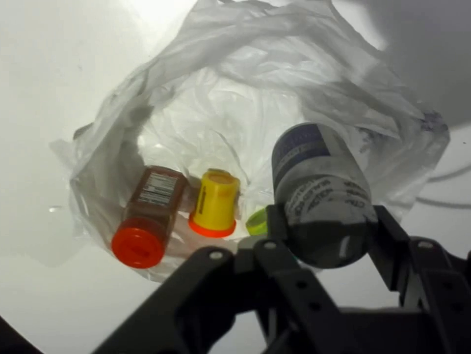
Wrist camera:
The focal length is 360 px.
How long is it, the yellow cup? Use a full sentence. -> The actual length of the yellow cup is close to 0.070 m.
Not the length, the width: how wide is the yellow cup? Use a full sentence. -> To fit around the yellow cup, the fingers should spread 0.042 m.
Find the depth of the white bottle. Use a full sentence. -> The picture puts the white bottle at a depth of 0.167 m.
